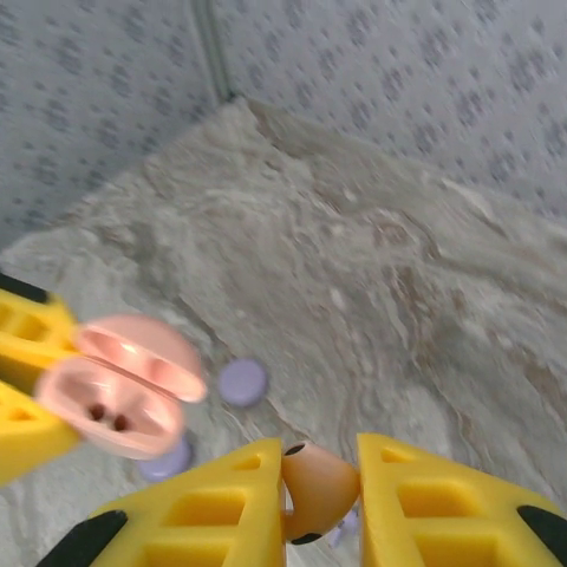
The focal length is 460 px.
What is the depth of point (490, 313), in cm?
50.7
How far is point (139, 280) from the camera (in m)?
0.589
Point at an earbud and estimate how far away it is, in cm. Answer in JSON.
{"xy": [317, 488], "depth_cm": 8.3}
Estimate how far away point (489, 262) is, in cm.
55.1
